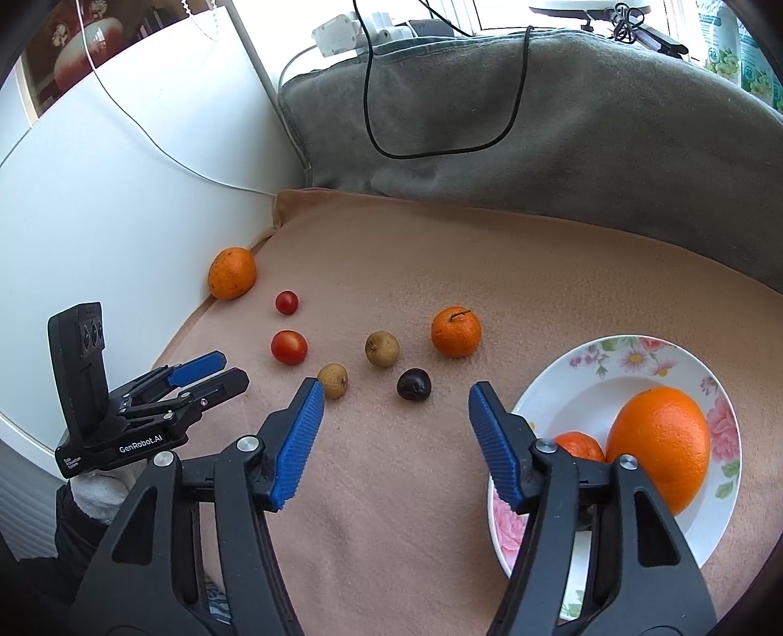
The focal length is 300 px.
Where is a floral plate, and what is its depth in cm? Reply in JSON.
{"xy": [586, 387], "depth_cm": 15.8}
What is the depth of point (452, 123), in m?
0.241
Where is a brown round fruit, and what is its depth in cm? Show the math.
Pixel: (333, 376)
Opposite edges: (327, 364), (341, 395)
Size in pixels = √((341 − 327)² + (395 − 364)²) = 34 px
Actual size ≈ 2.6 cm
Distance from the camera = focal length × actual size / size in pixels = 300 × 2.6 / 34 = 22.9 cm
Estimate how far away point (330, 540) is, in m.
0.154
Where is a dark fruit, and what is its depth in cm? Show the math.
Pixel: (414, 385)
Opposite edges: (397, 382), (431, 387)
Size in pixels = √((431 − 397)² + (387 − 382)²) = 34 px
Actual size ≈ 2.4 cm
Distance from the camera = focal length × actual size / size in pixels = 300 × 2.4 / 34 = 21.2 cm
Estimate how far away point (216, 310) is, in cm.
35.9
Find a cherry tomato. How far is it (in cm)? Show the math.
Pixel: (289, 345)
Opposite edges: (283, 363), (294, 331)
Size in pixels = √((294 − 283)² + (363 − 331)²) = 34 px
Actual size ≈ 3.0 cm
Distance from the camera = focal length × actual size / size in pixels = 300 × 3.0 / 34 = 26.5 cm
